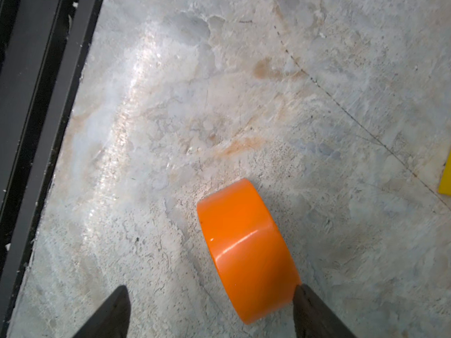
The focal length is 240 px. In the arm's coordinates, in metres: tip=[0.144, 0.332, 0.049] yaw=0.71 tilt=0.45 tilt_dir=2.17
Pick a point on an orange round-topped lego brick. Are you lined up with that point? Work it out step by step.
Orange round-topped lego brick: pixel (246, 249)
Where the gripper would land: (203, 256)
Offset right in the picture: about 0.018 m
Offset up in the picture: about 0.015 m
Picture right, in the arm's axes = (cos(yaw), sin(yaw)) = (cos(0.71), sin(0.71)) = (0.758, 0.652)
Picture up, in the arm's axes = (-sin(yaw), cos(yaw)) = (-0.652, 0.758)
Move = offset right * picture right + offset up * picture up = 0.018 * (0.758, 0.652) + 0.015 * (-0.652, 0.758) = (0.004, 0.023) m
New position = tip + move = (0.144, 0.332) + (0.004, 0.023) = (0.148, 0.355) m
Distance to move = sqrt(0.004^2 + 0.023^2) = 0.023 m
Lined up (within 0.02 m)? 0.023 >= 0.02, so no
